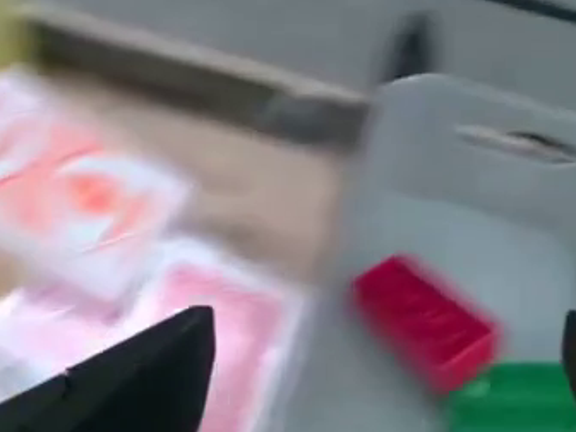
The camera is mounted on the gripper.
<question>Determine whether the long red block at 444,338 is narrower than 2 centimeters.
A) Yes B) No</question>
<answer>B</answer>
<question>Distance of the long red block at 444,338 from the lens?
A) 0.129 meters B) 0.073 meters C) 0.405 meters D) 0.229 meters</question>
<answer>D</answer>
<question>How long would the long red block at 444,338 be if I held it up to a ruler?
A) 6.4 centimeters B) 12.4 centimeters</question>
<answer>A</answer>
